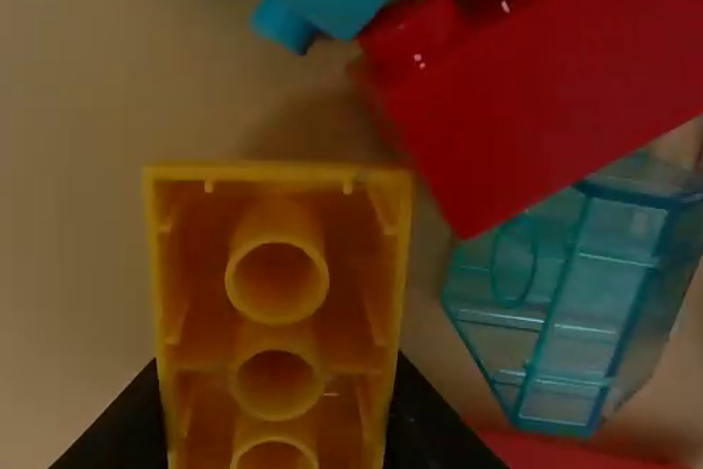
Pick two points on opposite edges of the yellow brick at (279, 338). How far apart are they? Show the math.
Physical size ≈ 3.2 cm
Endpoints: (155, 338), (396, 338)
Size in the image = 396 - 155 = 241 px
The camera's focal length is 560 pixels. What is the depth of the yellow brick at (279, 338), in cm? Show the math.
Depth = focal length * physical size / size in the image = 560 * 3.2 / 241 = 7.4 cm
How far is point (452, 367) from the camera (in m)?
0.105
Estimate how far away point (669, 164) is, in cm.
8.5
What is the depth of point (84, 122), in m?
0.092
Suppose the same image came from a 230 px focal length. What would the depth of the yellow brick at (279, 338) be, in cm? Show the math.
Depth = focal length * physical size / size in the image = 230 * 3.2 / 241 = 3.1 cm
